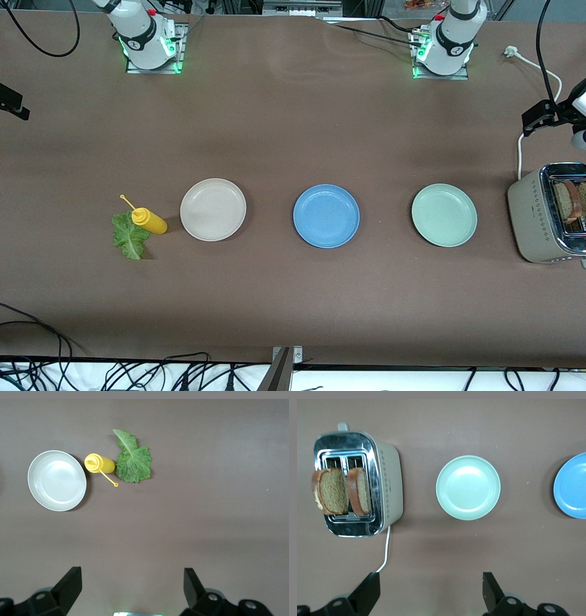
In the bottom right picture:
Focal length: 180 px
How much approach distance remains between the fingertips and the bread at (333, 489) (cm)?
24.2 cm
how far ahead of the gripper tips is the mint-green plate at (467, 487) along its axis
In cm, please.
40.7 cm
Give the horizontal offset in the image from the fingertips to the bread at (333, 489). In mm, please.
left by 241 mm
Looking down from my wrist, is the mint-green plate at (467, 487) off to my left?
no
